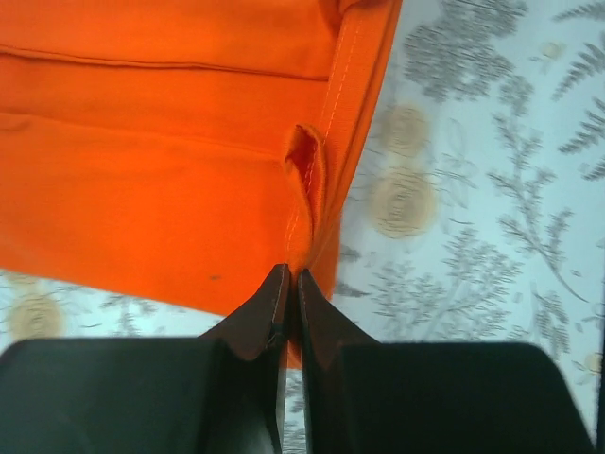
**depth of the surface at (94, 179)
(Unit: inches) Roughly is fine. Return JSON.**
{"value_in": 9}

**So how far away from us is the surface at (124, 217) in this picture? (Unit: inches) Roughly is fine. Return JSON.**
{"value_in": 9}

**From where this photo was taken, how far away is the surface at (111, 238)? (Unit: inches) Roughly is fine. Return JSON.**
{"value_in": 9}

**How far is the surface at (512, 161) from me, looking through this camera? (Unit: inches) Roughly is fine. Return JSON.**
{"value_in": 8}

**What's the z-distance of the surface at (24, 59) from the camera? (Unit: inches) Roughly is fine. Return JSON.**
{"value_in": 9}

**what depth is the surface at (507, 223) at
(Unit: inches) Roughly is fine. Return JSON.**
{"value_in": 8}

